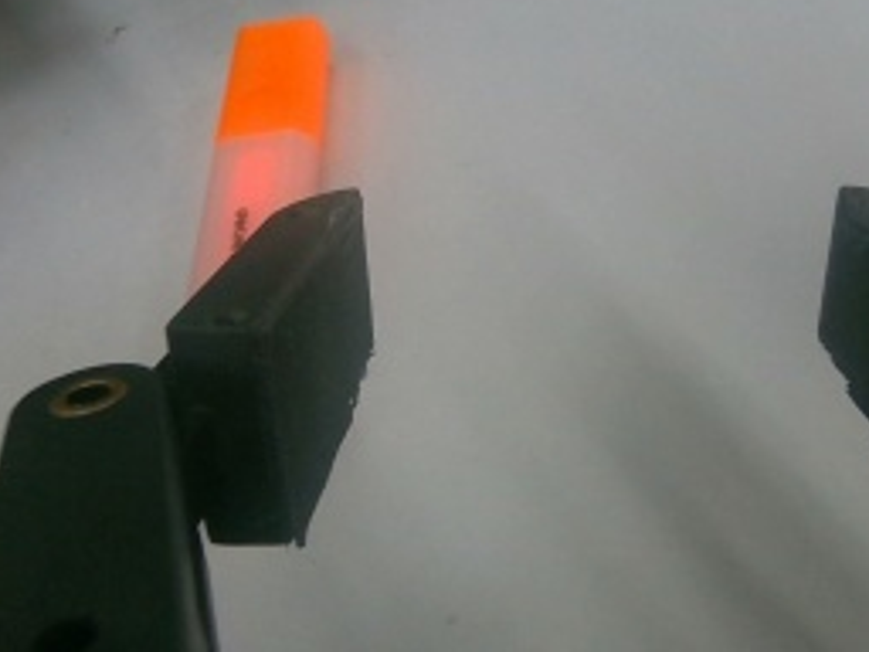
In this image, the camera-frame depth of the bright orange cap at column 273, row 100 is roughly 0.179 m.
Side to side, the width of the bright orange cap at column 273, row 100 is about 0.024 m.
